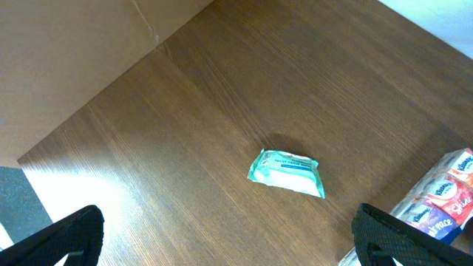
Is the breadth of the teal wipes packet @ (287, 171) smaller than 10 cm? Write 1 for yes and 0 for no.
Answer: 1
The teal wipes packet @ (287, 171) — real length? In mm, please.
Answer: 113
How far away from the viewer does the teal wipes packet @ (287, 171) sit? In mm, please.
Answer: 386
